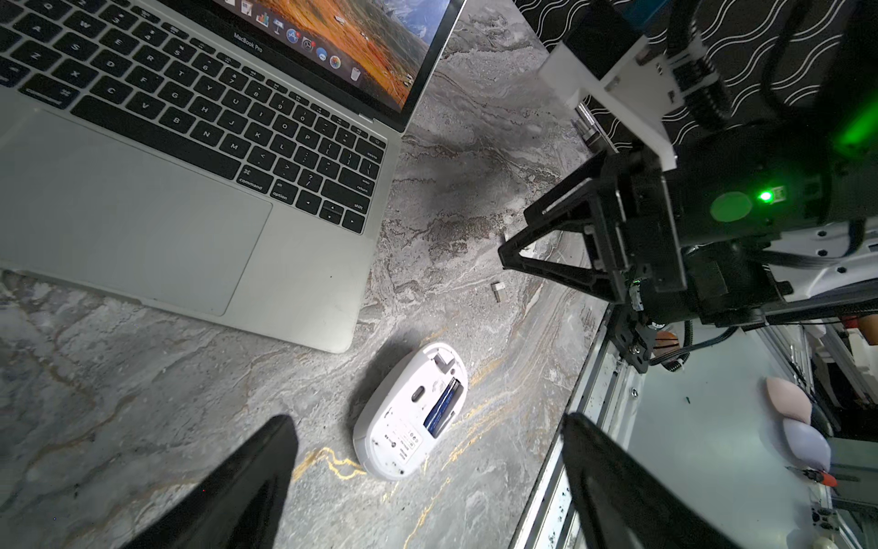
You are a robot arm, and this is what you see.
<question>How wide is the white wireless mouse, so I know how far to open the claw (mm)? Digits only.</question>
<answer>59</answer>
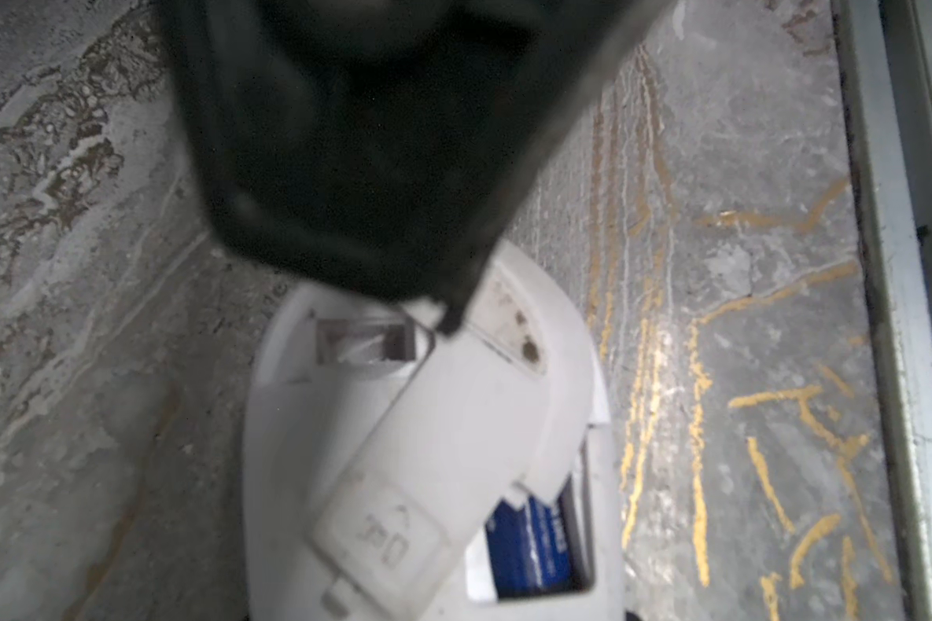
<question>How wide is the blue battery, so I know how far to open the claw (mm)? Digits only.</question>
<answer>12</answer>
